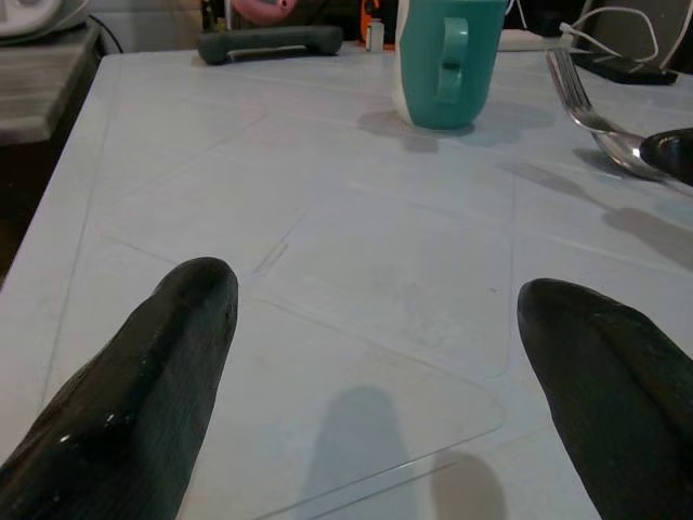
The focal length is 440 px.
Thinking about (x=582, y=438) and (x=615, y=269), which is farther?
(x=615, y=269)

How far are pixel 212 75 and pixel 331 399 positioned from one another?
1.687 feet

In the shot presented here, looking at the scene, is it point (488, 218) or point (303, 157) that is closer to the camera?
point (488, 218)

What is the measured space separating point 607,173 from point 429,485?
10.32 inches

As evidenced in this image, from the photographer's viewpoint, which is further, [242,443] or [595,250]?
[595,250]

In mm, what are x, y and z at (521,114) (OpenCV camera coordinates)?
(160, -136, 410)

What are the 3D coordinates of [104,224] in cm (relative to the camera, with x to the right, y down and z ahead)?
(-13.3, -1.9, 23.8)

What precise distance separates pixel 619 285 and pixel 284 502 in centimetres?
16.9

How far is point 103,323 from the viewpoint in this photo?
6.78 inches

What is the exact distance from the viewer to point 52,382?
0.147 metres

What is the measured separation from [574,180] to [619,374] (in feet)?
0.836

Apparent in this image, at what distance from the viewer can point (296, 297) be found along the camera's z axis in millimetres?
186

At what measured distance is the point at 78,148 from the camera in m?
0.337

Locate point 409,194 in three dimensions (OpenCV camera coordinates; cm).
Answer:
(3.6, -3.9, 26.7)

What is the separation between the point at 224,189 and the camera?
27.4 centimetres

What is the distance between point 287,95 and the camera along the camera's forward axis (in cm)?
45.7

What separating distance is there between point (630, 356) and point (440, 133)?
31.3 cm

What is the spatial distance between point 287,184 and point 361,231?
0.240 feet

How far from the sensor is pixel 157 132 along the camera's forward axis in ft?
1.202

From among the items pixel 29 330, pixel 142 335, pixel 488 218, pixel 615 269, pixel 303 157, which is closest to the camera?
pixel 142 335

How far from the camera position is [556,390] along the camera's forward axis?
3.37 inches

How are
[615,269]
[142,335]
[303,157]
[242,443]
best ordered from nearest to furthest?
[142,335] < [242,443] < [615,269] < [303,157]

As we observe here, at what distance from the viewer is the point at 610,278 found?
0.200 metres
